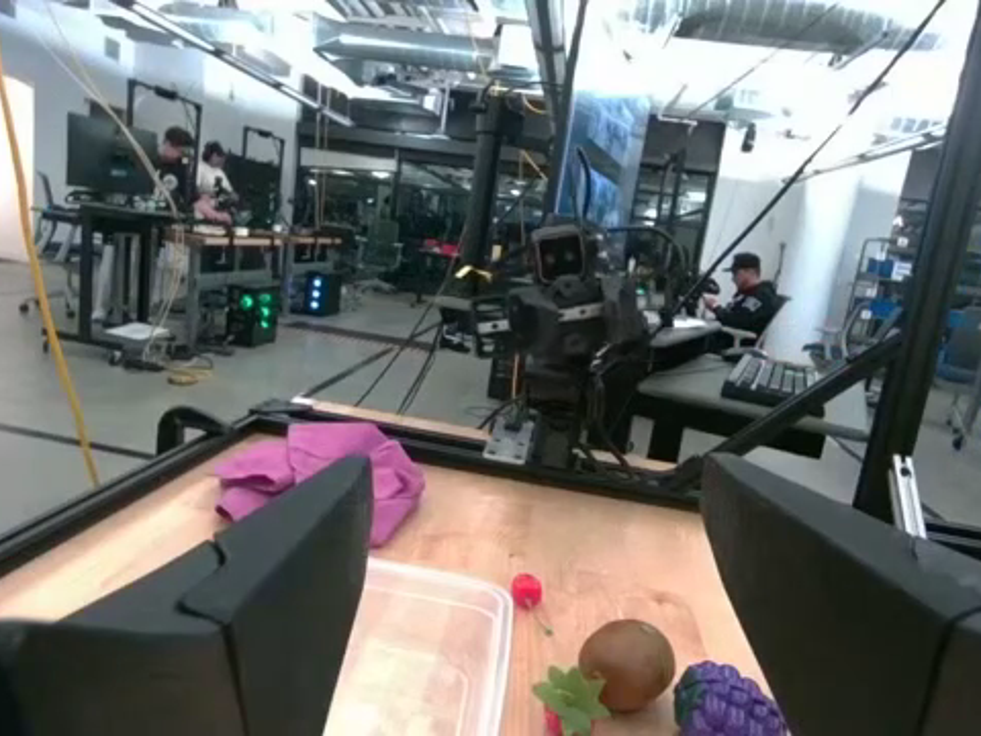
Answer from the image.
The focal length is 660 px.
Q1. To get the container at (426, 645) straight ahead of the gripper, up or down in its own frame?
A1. Down.

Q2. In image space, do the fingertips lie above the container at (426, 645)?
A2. Yes.

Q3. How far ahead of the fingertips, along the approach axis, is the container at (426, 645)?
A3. 25.6 cm.

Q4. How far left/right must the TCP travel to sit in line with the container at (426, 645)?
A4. Left by 4.8 cm.

